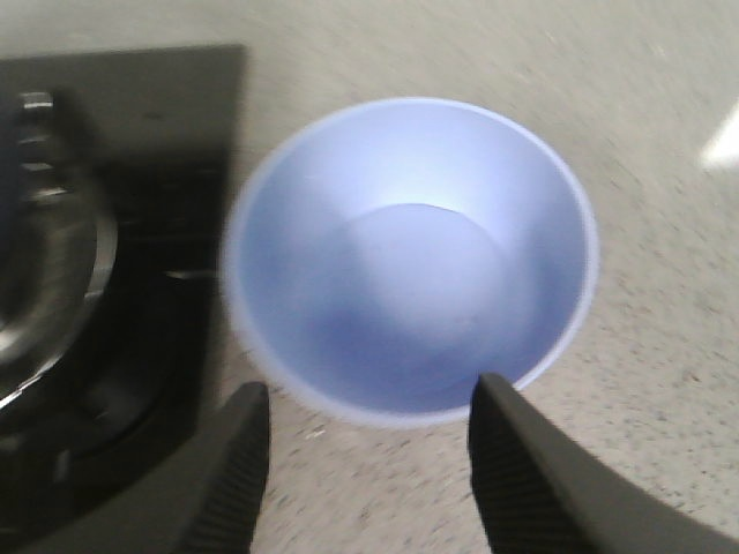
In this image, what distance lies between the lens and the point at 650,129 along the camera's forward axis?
13.16 inches

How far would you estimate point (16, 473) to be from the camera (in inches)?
10.52

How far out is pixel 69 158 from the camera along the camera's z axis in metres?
0.326

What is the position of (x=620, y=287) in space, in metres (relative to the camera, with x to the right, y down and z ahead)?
(0.126, 0.012, 0.291)

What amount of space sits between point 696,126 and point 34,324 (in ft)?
1.256

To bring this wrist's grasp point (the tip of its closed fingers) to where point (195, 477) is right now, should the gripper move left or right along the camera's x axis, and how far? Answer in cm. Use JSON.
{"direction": "left", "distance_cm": 2.5}

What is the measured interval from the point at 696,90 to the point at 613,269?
5.49 inches

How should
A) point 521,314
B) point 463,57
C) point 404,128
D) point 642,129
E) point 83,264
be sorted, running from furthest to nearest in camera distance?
point 463,57, point 642,129, point 83,264, point 404,128, point 521,314

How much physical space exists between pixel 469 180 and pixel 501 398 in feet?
0.648

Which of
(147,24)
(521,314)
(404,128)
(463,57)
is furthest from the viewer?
(147,24)

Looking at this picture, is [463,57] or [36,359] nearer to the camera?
[36,359]

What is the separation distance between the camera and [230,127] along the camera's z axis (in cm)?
35.1

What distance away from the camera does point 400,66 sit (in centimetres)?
37.2

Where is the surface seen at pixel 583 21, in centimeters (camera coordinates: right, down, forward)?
(14.0, -16.2, 38.0)

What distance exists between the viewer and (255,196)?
255mm

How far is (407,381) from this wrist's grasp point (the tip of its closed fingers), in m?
0.148

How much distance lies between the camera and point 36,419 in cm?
27.8

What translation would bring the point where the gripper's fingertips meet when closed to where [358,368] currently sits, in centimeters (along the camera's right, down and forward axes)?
(-0.8, 1.7, 14.6)

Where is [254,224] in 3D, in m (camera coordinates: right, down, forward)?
(-0.054, -0.018, 0.255)

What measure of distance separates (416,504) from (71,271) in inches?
8.47

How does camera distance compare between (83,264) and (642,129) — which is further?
(642,129)

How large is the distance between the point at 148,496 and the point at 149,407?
0.726 ft

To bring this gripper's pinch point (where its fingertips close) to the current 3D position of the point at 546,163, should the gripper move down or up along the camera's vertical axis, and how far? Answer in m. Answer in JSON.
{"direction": "up", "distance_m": 0.076}

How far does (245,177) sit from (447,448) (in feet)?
0.634

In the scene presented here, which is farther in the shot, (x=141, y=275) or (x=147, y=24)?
(x=147, y=24)

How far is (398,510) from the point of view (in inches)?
9.94

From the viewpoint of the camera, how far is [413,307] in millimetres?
285
